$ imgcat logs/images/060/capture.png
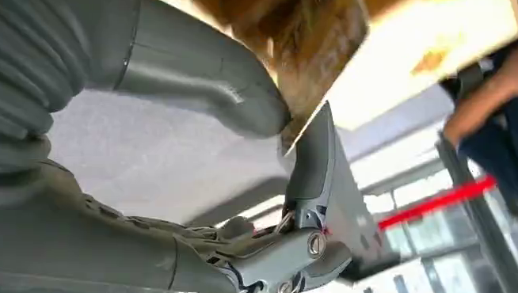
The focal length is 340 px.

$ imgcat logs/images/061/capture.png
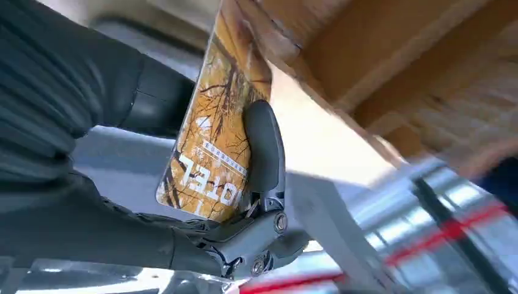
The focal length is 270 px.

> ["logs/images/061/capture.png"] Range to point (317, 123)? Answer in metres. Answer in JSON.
{"value_m": 0.33}
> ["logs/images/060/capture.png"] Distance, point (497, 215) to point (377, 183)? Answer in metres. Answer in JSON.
{"value_m": 1.00}
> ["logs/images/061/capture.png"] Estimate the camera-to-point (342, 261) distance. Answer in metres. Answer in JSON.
{"value_m": 1.12}
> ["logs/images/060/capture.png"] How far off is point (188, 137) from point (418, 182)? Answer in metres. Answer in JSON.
{"value_m": 1.99}
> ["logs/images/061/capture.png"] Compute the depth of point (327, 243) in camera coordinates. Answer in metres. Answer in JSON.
{"value_m": 1.19}
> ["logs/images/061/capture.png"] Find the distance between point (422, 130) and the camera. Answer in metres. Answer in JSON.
{"value_m": 0.13}
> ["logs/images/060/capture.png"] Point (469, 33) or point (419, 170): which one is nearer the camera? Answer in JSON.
{"value": "point (469, 33)"}
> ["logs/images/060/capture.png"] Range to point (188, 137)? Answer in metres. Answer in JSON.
{"value_m": 2.06}
